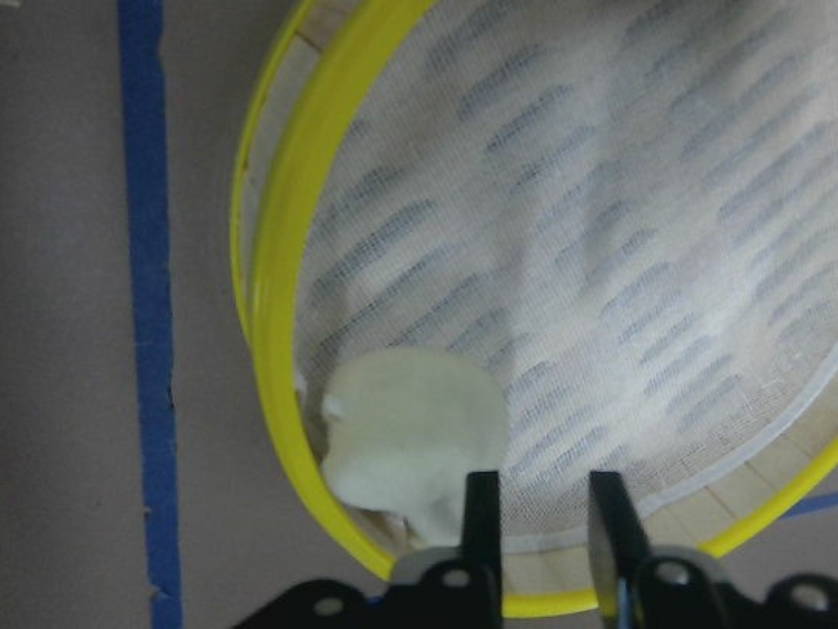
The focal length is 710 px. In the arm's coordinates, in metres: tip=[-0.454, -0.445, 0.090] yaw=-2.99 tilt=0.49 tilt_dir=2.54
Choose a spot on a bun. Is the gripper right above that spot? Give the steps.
Bun: at (410, 440)
Where the gripper would land: (461, 385)
Error right in the image ≈ -0.019 m
Error up in the image ≈ -0.006 m
Image right, in the arm's axes = (cos(yaw), sin(yaw)) = (cos(-2.99), sin(-2.99)) = (-0.989, -0.151)
Image up, in the arm's axes = (-sin(yaw), cos(yaw)) = (0.151, -0.989)
Move = error right × image right + error up × image up = -0.019 × (-0.989, -0.151) + (-0.006) × (0.151, -0.989) = (0.018, 0.009) m
Goal = tip + move = (-0.454, -0.445) + (0.018, 0.009) = (-0.436, -0.436) m
Distance to move = √(0.018² + 0.009²) = 0.02012 m
Lined up (within 0.02 m)? 0.02012 ≥ 0.02, so no
